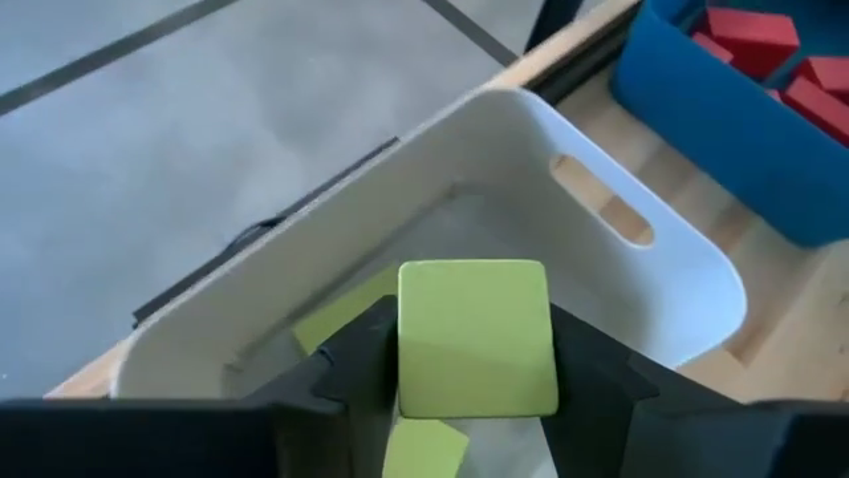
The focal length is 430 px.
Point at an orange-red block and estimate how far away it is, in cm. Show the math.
Location: (756, 35)
Edges: (714, 40), (795, 50)
Apparent size = √((795 − 714)² + (50 − 40)²) = 82 px
True size ≈ 5.6 cm
Distance = focal length × true size ÷ apparent size = 430 × 5.6 ÷ 82 = 29.4 cm
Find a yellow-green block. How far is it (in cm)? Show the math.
Location: (475, 343)
Edges: (476, 261), (479, 416)
Apparent size = √((479 − 476)² + (416 − 261)²) = 155 px
True size ≈ 3.0 cm
Distance = focal length × true size ÷ apparent size = 430 × 3.0 ÷ 155 = 8.3 cm
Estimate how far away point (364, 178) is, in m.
0.169
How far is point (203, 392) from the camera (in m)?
0.178
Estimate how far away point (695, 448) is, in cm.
4.7
